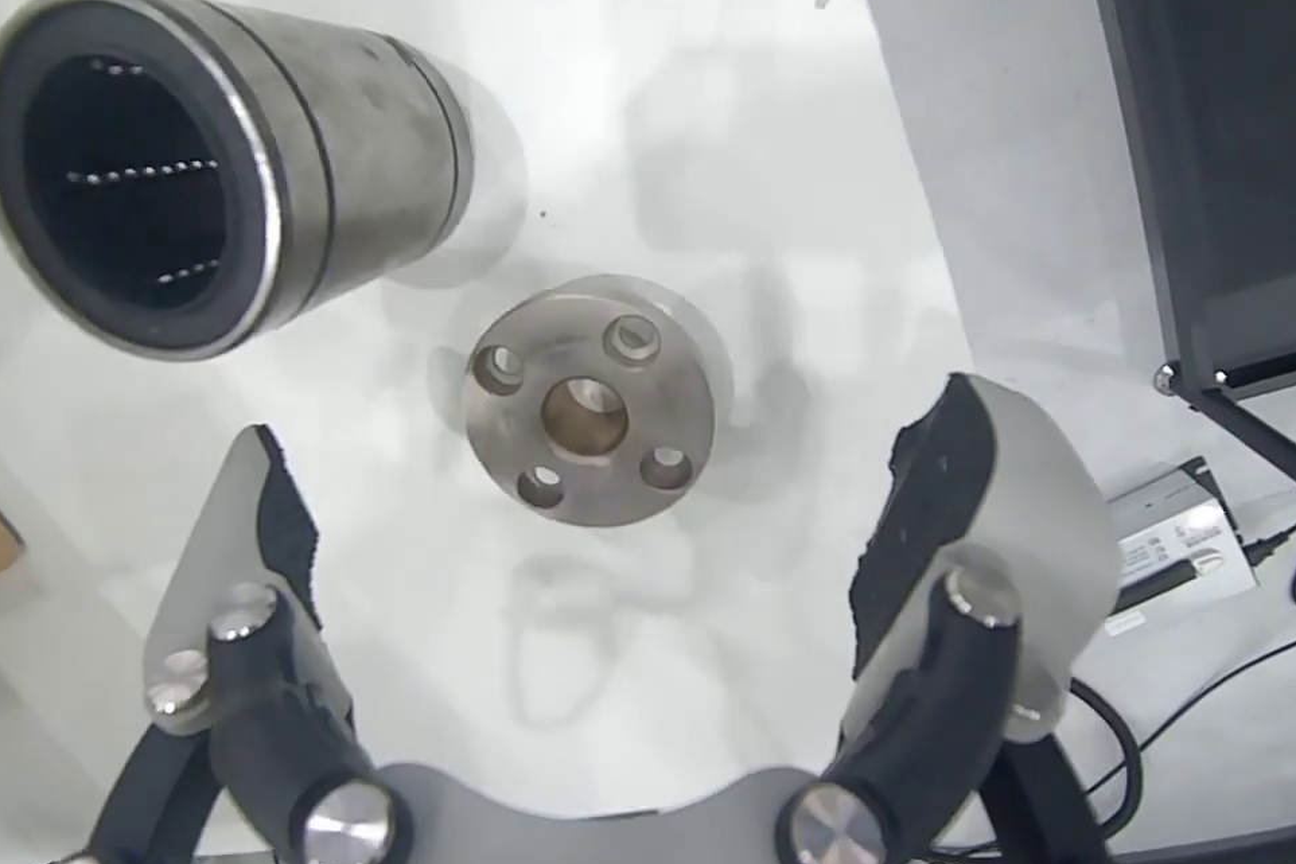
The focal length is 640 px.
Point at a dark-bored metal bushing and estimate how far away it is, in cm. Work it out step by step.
Location: (298, 129)
Edge pixels: (181, 359), (249, 10)
Span in the image = √((249 − 181)² + (359 − 10)²) = 356 px
True span ≈ 5.0 cm
Distance from the camera = focal length × true span / span in the image = 640 × 5.0 / 356 = 9.0 cm
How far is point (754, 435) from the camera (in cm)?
15.6
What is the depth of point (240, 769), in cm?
6.6
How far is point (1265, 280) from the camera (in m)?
0.576
